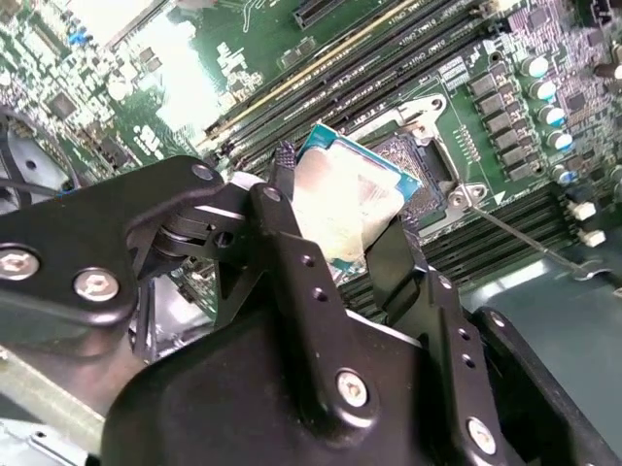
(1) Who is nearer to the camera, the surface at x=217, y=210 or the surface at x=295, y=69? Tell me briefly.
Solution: Closer: the surface at x=217, y=210
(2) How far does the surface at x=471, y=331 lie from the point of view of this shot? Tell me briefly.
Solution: 9.7 cm or so.
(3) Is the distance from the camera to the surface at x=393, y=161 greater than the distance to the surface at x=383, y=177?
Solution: yes
